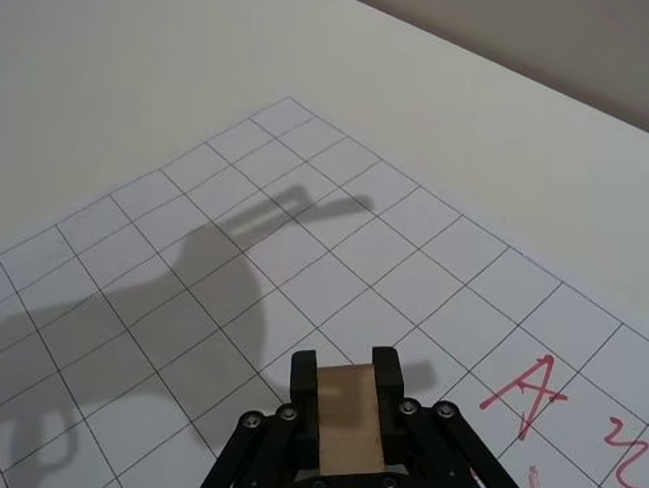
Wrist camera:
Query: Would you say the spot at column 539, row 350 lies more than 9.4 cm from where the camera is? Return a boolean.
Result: True
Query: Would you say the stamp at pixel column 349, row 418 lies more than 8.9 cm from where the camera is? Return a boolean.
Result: True
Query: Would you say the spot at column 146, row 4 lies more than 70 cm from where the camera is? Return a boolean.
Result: False
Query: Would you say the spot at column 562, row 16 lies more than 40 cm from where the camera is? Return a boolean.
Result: False
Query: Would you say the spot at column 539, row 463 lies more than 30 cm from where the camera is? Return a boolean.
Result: False
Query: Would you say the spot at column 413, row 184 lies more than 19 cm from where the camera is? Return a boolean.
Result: True
